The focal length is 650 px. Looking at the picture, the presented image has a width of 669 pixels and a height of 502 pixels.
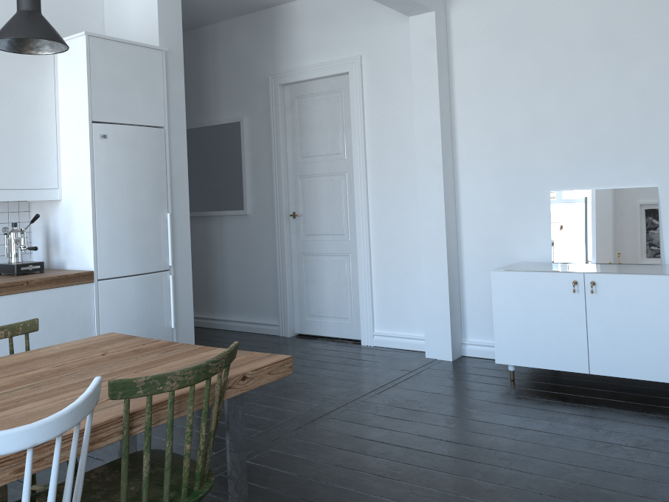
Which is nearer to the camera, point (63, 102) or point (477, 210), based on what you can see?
point (63, 102)

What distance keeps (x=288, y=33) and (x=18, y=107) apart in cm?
269

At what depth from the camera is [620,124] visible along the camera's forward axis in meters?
4.30

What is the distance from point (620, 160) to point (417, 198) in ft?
5.15

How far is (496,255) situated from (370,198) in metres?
1.19

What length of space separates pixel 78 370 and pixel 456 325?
10.9 ft

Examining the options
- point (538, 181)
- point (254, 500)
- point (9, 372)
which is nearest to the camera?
point (9, 372)

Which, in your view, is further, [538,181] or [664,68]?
[538,181]

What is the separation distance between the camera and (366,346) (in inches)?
220

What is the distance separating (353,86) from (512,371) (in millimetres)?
2649

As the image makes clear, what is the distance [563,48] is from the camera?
4.45 m

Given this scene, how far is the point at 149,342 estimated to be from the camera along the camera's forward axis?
2656 millimetres

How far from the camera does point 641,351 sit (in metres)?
3.86

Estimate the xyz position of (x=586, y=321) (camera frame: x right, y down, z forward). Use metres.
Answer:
(1.55, 0.43, 4.04)

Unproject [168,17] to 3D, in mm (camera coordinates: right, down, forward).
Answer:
(-1205, -1690, 4571)

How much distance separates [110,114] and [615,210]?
3.40 meters

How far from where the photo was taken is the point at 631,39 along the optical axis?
4.20 meters

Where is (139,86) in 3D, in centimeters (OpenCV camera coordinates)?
(-132, -111, 430)

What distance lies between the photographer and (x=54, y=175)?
418 centimetres

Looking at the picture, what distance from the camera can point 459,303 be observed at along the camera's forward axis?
5.09 m

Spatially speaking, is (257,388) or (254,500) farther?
(257,388)

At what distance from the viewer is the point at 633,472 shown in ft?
9.66

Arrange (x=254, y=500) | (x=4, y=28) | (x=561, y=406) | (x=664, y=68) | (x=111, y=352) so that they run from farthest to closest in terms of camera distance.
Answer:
(x=664, y=68)
(x=561, y=406)
(x=4, y=28)
(x=254, y=500)
(x=111, y=352)
